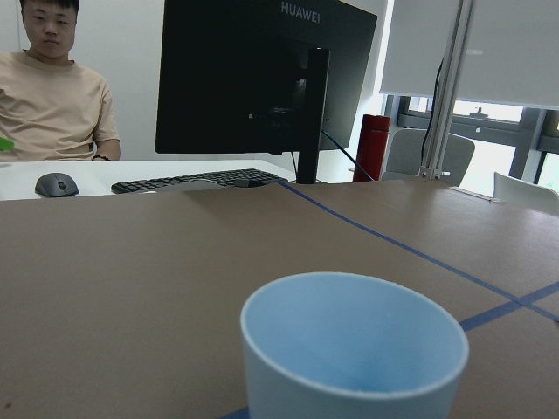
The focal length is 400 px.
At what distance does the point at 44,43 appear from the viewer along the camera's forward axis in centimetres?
151.0

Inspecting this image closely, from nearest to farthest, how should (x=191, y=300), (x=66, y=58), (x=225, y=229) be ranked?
(x=191, y=300), (x=225, y=229), (x=66, y=58)

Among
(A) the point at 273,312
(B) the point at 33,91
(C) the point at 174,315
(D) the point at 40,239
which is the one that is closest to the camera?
(A) the point at 273,312

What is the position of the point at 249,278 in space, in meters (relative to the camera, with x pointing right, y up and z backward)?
(-0.026, -0.061, -0.348)

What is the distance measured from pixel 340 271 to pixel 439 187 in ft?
1.692

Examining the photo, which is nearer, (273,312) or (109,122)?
(273,312)

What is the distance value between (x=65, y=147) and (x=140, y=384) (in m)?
1.463

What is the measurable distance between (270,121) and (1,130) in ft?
3.745

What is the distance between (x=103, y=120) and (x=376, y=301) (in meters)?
1.697

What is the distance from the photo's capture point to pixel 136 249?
38.0cm

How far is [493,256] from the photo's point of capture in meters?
0.471

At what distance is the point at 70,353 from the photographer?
0.764ft

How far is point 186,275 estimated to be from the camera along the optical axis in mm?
340

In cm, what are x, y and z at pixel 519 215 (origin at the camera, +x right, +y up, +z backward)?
(40.2, -1.2, -67.5)

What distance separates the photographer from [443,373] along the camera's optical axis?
15.0 centimetres

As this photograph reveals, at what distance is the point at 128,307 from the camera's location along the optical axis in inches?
11.23

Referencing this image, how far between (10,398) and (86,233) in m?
0.224

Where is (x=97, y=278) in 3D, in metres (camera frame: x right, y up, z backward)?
(-0.145, -0.056, -0.320)

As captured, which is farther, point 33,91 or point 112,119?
point 112,119

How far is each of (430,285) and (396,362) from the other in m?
0.220

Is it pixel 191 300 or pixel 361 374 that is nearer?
pixel 361 374

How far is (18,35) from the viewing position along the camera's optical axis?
1.945 meters

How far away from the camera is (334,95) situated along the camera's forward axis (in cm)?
90.1
